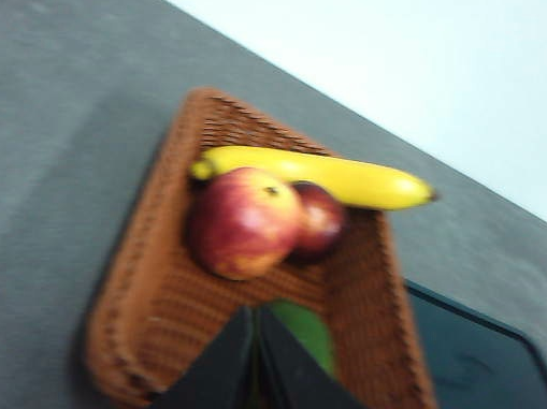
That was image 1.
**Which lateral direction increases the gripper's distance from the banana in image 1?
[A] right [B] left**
[B] left

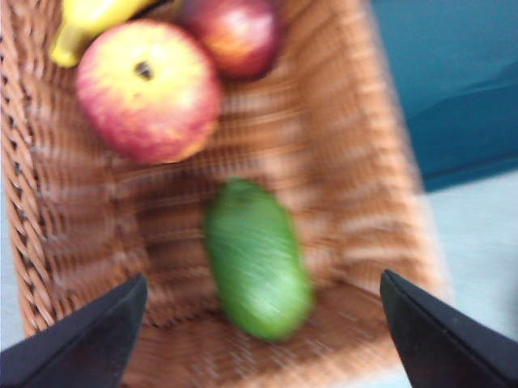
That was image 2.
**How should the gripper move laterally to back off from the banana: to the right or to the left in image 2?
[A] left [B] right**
[B] right

